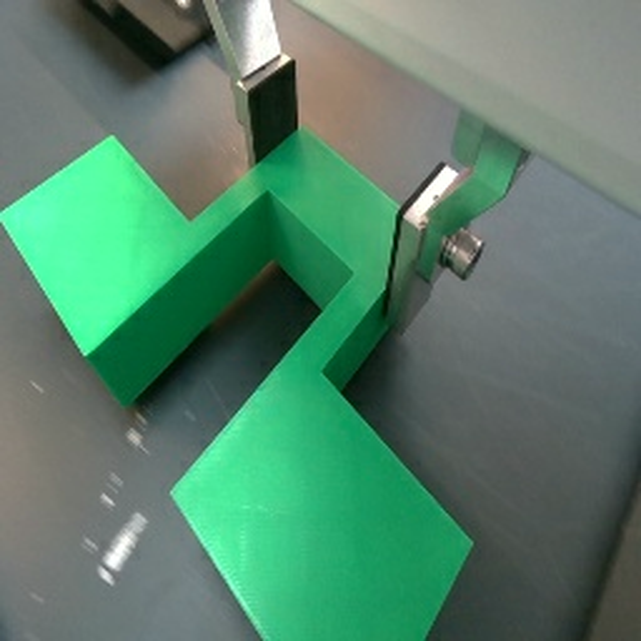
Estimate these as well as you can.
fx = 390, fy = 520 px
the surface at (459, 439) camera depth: 140 mm
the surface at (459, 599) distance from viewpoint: 119 mm
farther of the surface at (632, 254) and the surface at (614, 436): the surface at (632, 254)
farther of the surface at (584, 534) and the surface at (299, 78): the surface at (299, 78)
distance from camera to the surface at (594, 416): 144 mm
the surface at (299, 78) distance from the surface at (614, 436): 204 mm
